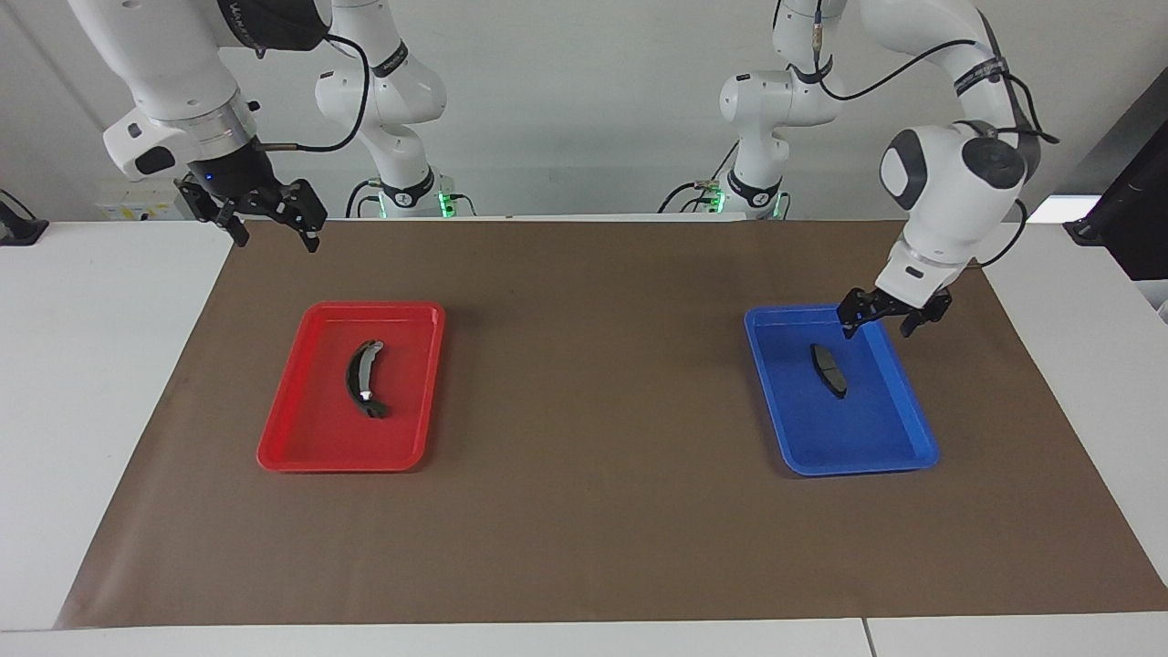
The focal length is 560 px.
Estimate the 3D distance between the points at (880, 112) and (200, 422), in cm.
197.5
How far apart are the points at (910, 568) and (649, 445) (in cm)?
42.2
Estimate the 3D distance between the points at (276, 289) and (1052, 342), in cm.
152.5
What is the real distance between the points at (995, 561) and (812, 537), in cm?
27.1
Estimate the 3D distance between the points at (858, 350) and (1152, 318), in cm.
64.3
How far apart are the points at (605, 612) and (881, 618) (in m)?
0.390
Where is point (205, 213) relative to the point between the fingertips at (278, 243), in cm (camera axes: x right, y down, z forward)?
-5.8, -2.8, -5.2
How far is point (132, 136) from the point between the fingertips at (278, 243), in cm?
20.8
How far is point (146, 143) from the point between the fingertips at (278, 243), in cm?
20.8
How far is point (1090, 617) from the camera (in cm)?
80.4
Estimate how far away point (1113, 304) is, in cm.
115.0
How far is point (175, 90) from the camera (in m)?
0.499
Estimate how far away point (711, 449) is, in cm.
93.8
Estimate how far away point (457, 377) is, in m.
1.011
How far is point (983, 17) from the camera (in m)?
0.725
